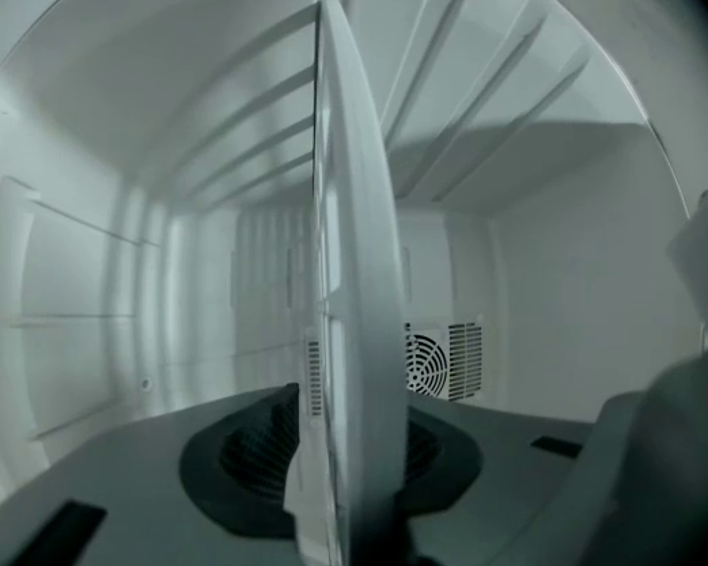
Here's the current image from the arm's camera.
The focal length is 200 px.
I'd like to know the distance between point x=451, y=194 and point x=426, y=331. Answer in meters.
0.140m or so.
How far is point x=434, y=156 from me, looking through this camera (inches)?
Approximately 5.4in.
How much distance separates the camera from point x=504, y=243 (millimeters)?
Close to 224mm.
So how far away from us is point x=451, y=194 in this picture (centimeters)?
It's 19.0cm away.
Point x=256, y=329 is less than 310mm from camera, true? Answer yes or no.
Yes
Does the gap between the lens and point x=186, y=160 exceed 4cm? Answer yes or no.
Yes
